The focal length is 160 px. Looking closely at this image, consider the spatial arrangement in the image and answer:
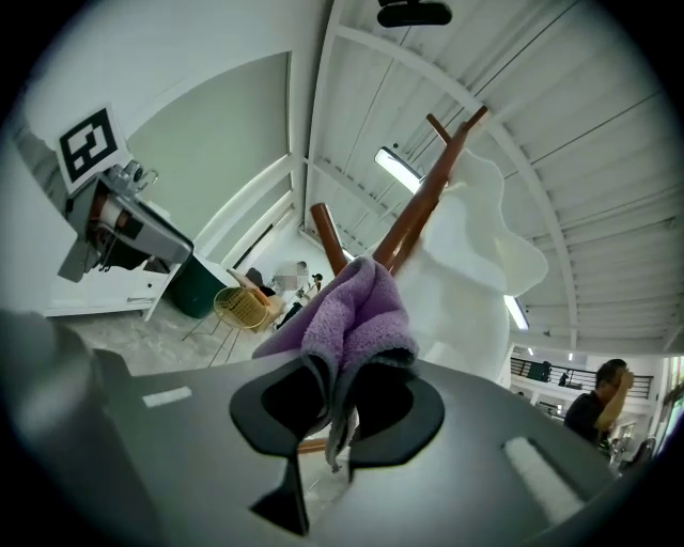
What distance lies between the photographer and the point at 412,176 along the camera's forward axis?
1369 mm

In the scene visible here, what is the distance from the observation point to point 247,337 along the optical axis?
6.804 feet

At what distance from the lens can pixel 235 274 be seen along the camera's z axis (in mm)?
2543

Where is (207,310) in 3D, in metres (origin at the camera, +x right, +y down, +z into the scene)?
(-1.513, 0.480, 1.477)

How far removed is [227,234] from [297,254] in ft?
7.866

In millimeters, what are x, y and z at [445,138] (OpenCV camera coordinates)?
(221, -279, 257)

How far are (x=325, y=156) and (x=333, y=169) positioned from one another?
9.75 inches

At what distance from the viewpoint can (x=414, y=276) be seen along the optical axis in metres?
0.167

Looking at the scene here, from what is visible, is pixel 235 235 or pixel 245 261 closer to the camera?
pixel 235 235

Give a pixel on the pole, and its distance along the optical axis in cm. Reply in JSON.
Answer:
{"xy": [421, 208], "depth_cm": 18.2}

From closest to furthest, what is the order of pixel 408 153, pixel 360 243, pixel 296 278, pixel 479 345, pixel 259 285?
1. pixel 479 345
2. pixel 408 153
3. pixel 259 285
4. pixel 296 278
5. pixel 360 243

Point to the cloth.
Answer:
[347,321]

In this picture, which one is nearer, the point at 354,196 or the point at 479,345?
the point at 479,345

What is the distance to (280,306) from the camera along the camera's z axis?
3015 mm

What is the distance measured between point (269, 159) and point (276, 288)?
2463 mm

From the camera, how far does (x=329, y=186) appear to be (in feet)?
9.374

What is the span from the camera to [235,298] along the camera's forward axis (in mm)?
2319

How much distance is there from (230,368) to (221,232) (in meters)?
2.476

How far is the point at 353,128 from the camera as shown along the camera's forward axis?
5.178 ft
